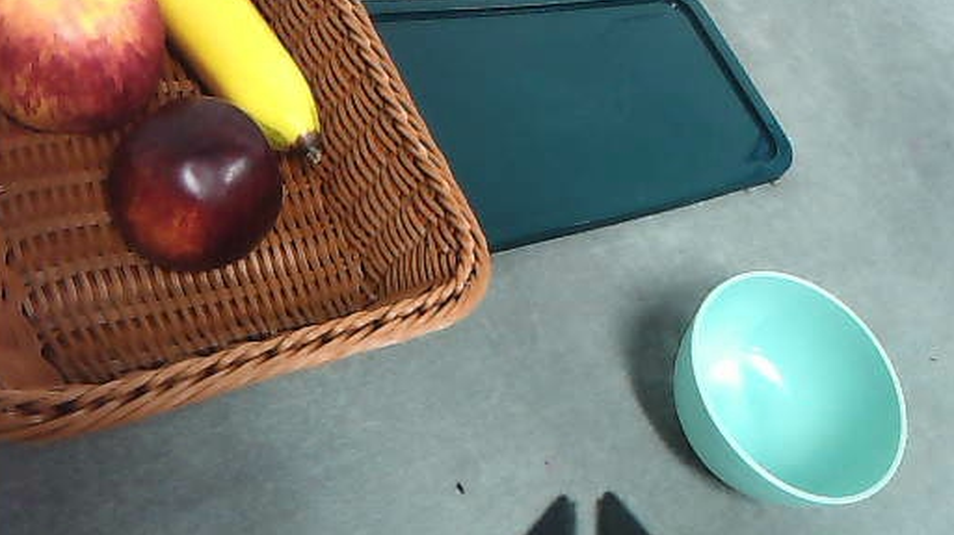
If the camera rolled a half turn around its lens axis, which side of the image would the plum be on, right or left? right
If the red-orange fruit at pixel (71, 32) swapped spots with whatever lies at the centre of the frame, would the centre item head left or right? left
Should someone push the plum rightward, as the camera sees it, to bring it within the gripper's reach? yes
